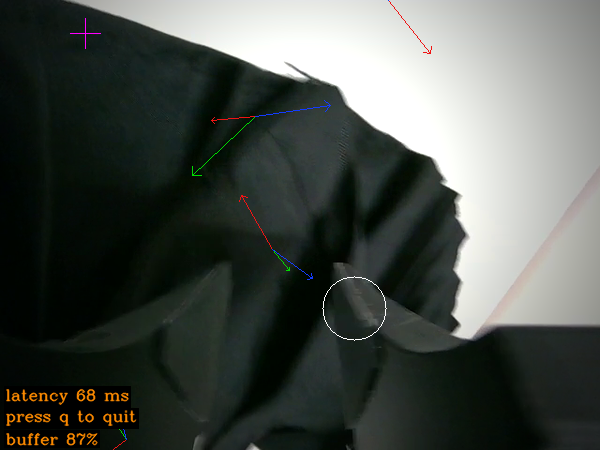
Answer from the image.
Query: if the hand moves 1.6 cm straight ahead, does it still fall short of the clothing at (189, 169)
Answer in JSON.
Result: {"answer": true}
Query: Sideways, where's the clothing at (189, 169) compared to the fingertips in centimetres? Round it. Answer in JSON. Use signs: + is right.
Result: {"right_cm": -4}
